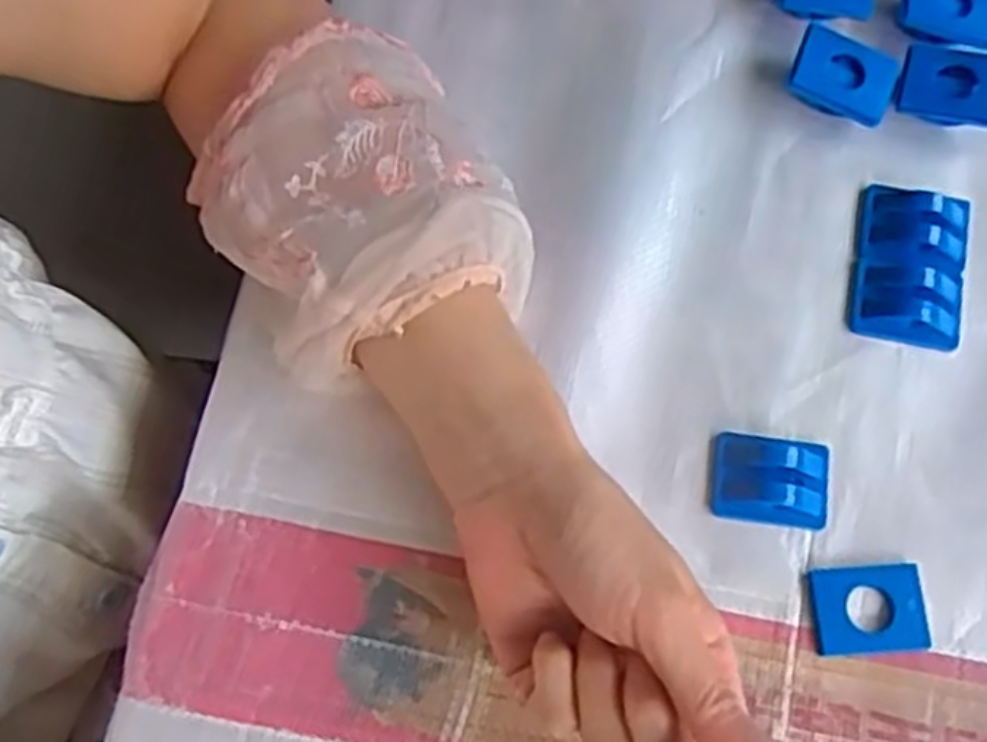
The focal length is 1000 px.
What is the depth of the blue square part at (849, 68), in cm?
43.8
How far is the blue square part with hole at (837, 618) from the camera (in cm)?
37.8
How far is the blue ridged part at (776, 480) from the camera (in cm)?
38.8
